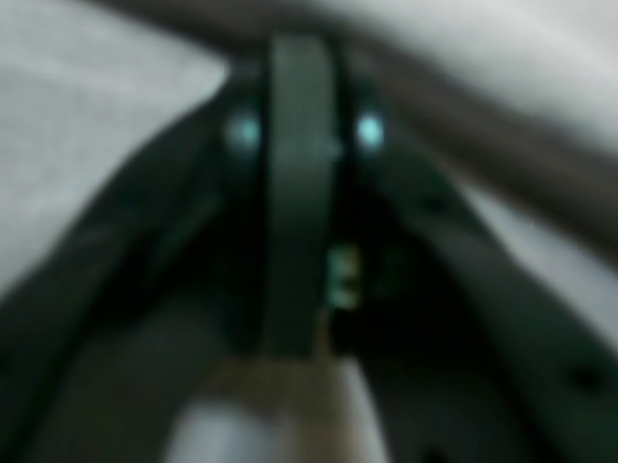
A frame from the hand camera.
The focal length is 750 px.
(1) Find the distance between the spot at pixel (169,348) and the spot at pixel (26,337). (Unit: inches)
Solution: 1.0 inches
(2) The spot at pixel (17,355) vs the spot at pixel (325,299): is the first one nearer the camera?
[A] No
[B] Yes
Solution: B
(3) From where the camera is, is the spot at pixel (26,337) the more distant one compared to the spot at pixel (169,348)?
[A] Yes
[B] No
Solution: B
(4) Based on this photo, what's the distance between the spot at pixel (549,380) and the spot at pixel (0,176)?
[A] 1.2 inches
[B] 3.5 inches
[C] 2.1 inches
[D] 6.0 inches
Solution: B
